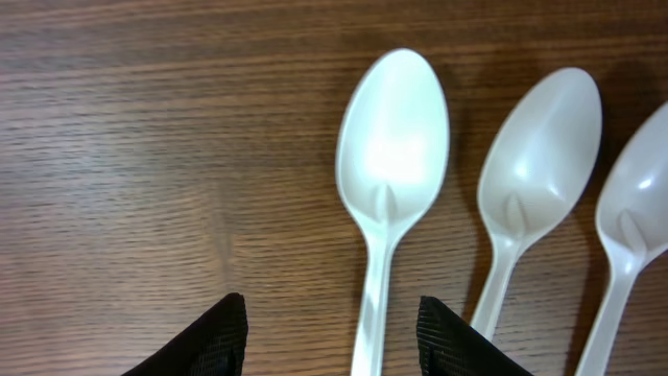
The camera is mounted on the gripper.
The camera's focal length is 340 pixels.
Q1. Left or right: which way must the jaws travel to line up with the spoon located at (x=541, y=157)?
A1. Right, judging by the image.

Q2. How far forward until the jaws are level with the spoon located at (x=541, y=157) (centimeters)?
A2. 3.9 centimeters along the approach axis.

Q3. Up or down from the gripper's aim in the wrist cam: how far to the spoon located at (x=541, y=157) (centimeters)?
A3. The spoon located at (x=541, y=157) is 3.2 centimeters up.

